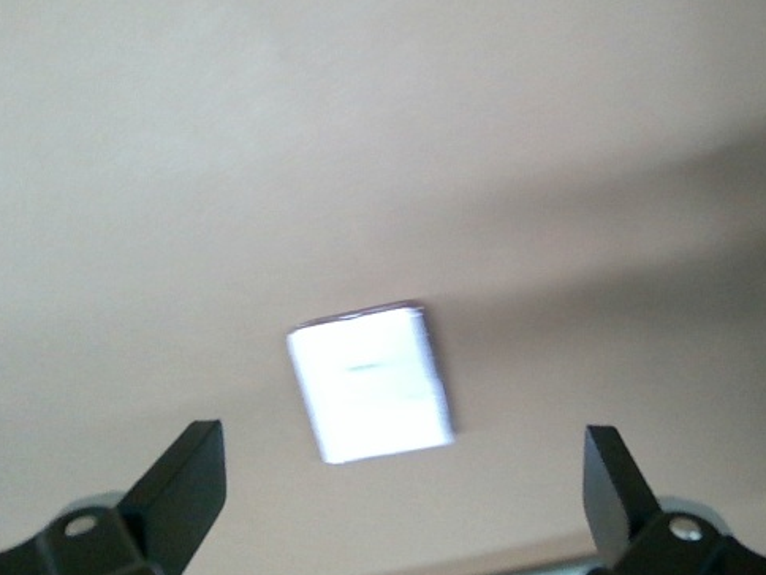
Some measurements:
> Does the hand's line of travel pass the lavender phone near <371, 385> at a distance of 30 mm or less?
no
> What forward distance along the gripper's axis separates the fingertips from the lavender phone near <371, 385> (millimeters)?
191
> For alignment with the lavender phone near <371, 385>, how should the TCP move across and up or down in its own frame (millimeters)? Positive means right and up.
[-34, -61]
